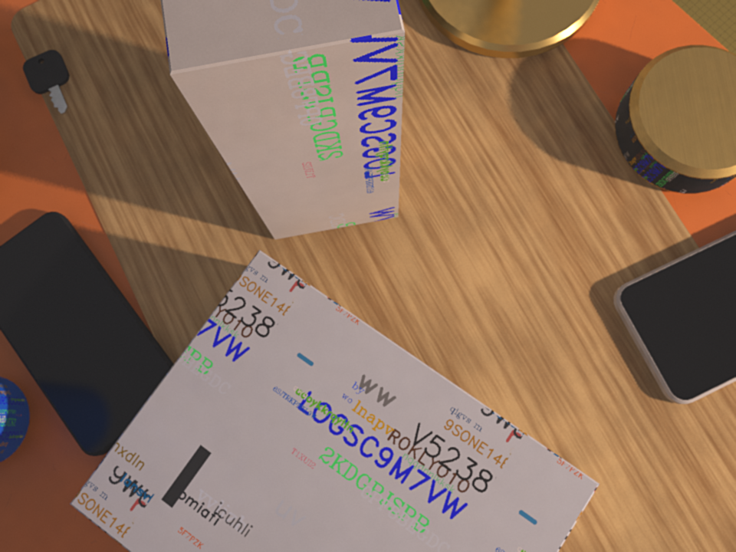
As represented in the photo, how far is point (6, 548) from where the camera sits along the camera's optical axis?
390mm

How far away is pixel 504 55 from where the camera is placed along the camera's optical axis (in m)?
0.44

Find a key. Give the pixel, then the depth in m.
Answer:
(48,77), 0.448 m

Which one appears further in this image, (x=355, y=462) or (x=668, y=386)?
(x=668, y=386)

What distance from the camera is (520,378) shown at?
0.40m

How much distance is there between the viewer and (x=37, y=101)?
44.9 centimetres

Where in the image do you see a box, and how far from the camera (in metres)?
[322,445], 0.339 metres

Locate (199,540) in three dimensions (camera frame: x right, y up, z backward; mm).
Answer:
(-82, -129, -331)

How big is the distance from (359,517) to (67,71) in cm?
34.0

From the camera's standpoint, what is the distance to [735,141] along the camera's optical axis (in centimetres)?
39.0

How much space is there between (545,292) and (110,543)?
0.29 m

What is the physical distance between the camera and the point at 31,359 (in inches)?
15.88

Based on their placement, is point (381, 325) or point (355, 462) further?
point (381, 325)

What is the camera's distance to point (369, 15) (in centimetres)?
22.3

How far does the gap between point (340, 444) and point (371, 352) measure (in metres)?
0.05

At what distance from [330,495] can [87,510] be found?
12.1cm

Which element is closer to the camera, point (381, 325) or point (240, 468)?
point (240, 468)

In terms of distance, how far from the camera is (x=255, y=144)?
0.28m

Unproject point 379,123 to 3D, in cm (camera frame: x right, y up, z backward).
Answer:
(0.5, 6.4, -28.5)
